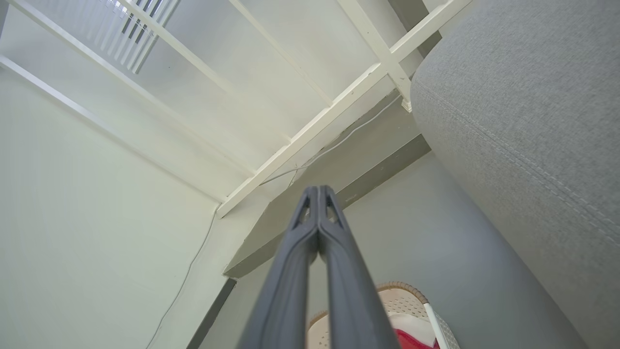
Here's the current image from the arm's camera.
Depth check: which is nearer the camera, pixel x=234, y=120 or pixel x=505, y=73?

pixel x=505, y=73

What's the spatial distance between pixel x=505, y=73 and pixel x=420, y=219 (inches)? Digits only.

16.3

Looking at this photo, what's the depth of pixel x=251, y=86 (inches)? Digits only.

35.9

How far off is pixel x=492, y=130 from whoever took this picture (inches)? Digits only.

8.7

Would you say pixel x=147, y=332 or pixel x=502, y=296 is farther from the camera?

pixel x=147, y=332

